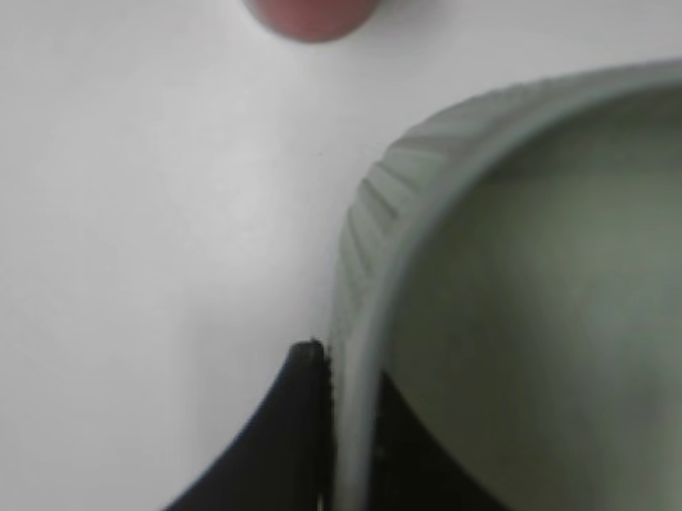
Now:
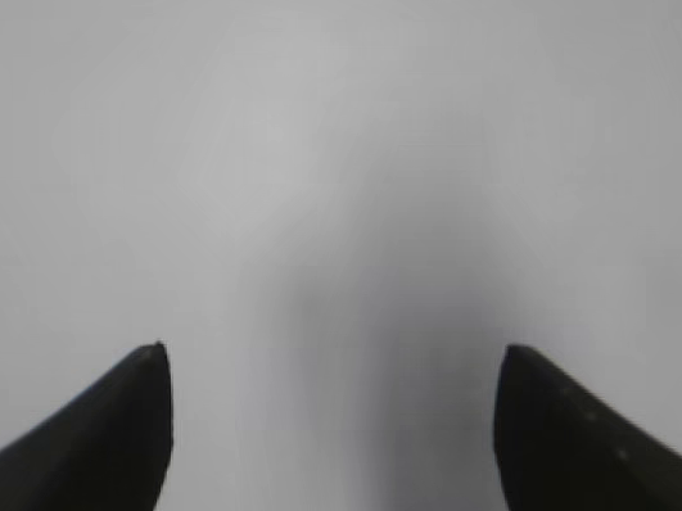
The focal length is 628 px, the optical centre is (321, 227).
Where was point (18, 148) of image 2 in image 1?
out of view
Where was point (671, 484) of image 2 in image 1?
on the gripper
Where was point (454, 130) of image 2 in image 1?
out of view
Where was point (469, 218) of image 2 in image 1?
out of view
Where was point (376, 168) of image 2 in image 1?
out of view
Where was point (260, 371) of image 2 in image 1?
out of view
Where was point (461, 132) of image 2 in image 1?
out of view
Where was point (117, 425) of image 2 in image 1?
on the gripper
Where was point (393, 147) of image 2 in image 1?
out of view
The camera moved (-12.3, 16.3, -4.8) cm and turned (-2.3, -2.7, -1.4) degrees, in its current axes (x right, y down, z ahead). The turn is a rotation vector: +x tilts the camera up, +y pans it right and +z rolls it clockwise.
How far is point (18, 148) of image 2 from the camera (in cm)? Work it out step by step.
Match in image 1: out of view, so can't triangulate
Depth ≈ 30.0 cm
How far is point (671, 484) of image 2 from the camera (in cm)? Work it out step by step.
Match in image 1: it moves with the camera, so can't triangulate
Depth ≈ 7.4 cm
